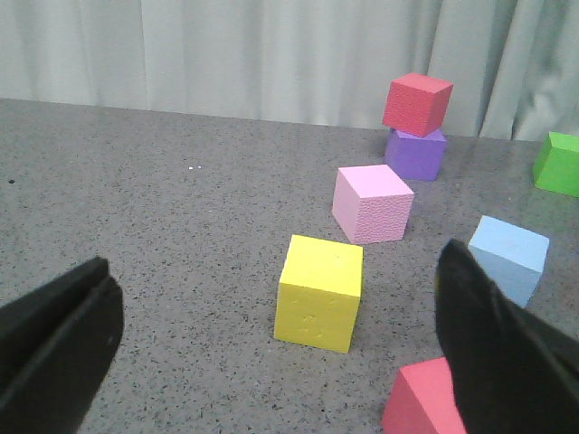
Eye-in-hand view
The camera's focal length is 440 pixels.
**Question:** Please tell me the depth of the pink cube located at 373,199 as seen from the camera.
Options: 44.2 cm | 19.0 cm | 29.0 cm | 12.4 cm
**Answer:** 44.2 cm

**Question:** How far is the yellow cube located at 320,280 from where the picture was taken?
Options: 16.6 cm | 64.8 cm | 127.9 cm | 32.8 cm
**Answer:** 32.8 cm

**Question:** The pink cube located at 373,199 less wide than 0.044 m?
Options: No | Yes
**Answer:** No

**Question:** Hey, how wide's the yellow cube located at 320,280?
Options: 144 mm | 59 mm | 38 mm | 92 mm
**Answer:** 59 mm

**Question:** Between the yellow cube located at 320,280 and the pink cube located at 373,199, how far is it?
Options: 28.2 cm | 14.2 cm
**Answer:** 14.2 cm

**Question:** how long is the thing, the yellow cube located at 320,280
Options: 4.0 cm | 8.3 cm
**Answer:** 8.3 cm

